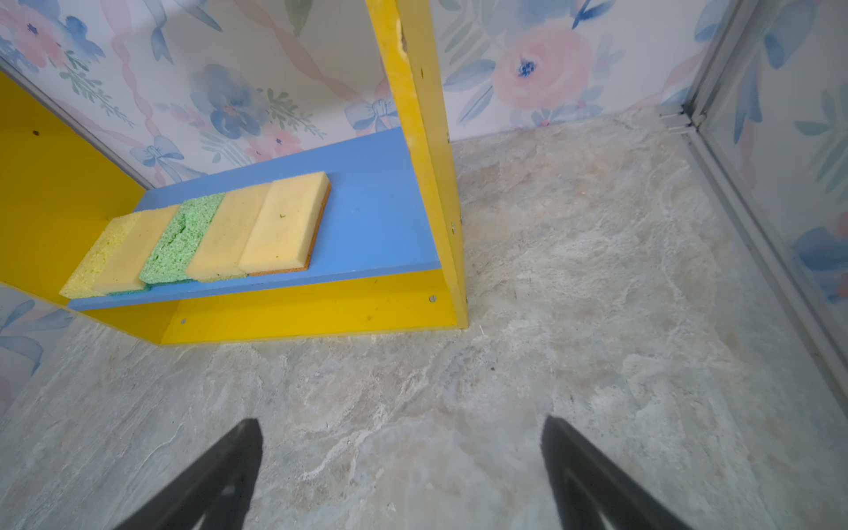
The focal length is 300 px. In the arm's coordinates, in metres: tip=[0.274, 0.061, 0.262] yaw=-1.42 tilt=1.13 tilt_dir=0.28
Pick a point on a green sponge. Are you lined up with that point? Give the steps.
Green sponge: pixel (172, 255)
Going straight down, the gripper lands at: (467, 481)
Gap right in the picture ≈ -0.291 m
Gap up in the picture ≈ 0.200 m
Picture right, in the arm's axes = (cos(yaw), sin(yaw)) = (cos(-1.42), sin(-1.42)) = (0.150, -0.989)
Picture up, in the arm's axes = (-sin(yaw), cos(yaw)) = (0.989, 0.150)
Move = gap right · picture right + gap up · picture up = -0.291 · (0.150, -0.989) + 0.200 · (0.989, 0.150) = (0.154, 0.318) m
New position = tip + move = (0.274, 0.061) + (0.154, 0.318) = (0.428, 0.379) m
Distance to move = √(0.154² + 0.318²) = 0.353 m
Lined up (within 0.02 m)? 0.353 ≥ 0.02, so no
